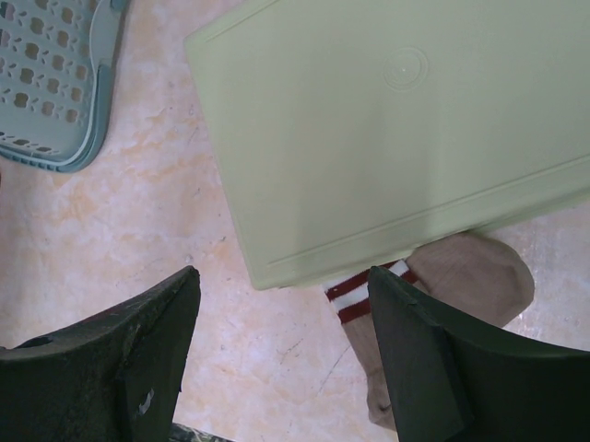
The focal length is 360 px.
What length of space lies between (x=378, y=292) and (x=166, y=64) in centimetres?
33.7

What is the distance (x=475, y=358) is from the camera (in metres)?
0.066

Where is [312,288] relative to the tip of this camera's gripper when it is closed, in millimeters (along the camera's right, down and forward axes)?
(18, 35, 159)

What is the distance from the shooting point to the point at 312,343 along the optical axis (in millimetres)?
307

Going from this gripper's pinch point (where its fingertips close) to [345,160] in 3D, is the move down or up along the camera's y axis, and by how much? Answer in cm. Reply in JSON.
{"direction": "up", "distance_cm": 5.8}

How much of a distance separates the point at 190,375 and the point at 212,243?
0.131 metres

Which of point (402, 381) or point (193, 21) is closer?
point (402, 381)

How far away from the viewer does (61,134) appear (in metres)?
0.363

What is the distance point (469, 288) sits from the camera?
26.5cm

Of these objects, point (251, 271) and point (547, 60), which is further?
point (251, 271)

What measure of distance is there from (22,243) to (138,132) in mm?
214

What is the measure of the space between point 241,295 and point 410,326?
0.249m

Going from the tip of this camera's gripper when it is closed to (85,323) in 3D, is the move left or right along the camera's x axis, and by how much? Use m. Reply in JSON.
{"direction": "left", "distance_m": 0.047}

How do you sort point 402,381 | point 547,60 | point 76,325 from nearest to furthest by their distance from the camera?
point 76,325, point 402,381, point 547,60

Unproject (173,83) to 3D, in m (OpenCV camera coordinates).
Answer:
(-0.121, -0.141, 0.360)

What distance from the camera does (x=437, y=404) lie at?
8.2 centimetres

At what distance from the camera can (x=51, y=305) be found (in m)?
0.415

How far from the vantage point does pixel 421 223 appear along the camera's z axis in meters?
0.199

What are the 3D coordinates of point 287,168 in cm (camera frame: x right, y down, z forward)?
(-0.5, -3.5, 22.8)

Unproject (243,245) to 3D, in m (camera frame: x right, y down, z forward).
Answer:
(-0.033, 0.014, 0.238)

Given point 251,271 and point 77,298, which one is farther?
point 77,298

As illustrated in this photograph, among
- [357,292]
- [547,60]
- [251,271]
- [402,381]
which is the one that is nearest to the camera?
[402,381]

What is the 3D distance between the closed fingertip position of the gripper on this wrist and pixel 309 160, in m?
0.095

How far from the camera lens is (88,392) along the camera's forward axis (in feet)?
0.213

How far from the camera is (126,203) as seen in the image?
0.378 m

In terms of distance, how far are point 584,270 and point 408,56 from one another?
187 millimetres

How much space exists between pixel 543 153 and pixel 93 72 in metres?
0.399
